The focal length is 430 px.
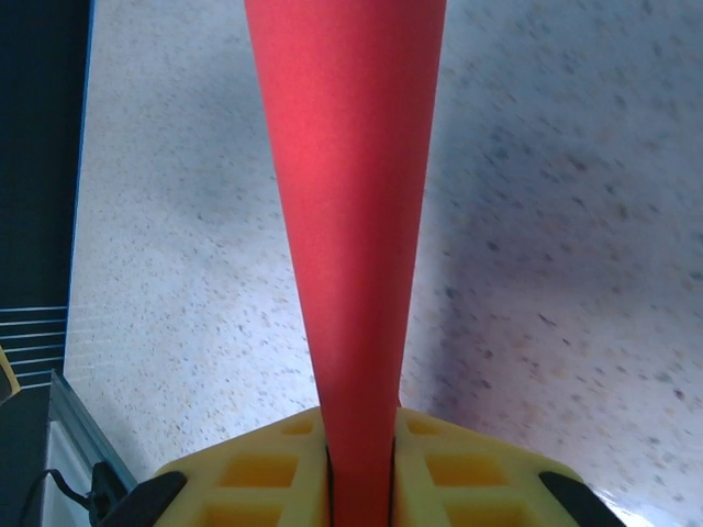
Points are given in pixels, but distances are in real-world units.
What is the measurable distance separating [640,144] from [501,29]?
70mm

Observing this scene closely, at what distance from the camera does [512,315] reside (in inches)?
6.33

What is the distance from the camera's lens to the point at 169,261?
0.355m

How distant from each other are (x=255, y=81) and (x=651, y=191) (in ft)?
0.764

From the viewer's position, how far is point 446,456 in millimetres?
70

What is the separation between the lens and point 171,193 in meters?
0.354

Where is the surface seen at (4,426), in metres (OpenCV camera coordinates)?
(-0.454, 0.207, 0.555)

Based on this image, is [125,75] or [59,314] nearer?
[125,75]

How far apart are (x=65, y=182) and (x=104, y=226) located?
13.4cm

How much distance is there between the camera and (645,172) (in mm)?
133

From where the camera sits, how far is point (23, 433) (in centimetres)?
57.3

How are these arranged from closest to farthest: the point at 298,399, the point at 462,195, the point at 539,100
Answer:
1. the point at 539,100
2. the point at 462,195
3. the point at 298,399

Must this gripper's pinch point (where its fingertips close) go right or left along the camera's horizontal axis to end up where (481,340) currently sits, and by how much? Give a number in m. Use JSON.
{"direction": "right", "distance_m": 0.049}

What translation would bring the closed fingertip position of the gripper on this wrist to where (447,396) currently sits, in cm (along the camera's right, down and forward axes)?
(3.8, 1.9, 8.6)

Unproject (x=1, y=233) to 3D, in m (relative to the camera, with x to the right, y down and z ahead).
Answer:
(-0.420, -0.041, 0.508)

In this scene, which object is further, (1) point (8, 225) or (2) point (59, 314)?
(2) point (59, 314)

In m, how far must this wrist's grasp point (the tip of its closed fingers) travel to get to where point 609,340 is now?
0.095

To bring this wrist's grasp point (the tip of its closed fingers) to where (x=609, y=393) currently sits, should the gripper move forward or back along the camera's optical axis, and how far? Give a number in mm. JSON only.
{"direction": "forward", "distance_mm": 46}

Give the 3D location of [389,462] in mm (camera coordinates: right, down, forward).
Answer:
(6, 32, 69)

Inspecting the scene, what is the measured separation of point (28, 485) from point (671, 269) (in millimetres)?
779

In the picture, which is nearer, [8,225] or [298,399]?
[298,399]

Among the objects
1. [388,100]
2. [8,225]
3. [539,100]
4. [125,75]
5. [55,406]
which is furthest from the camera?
[55,406]

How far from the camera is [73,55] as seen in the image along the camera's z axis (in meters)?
0.517

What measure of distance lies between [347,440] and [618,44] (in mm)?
150

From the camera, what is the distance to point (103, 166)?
0.469 metres

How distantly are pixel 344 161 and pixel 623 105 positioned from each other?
0.126 meters

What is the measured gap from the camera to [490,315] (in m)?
0.167
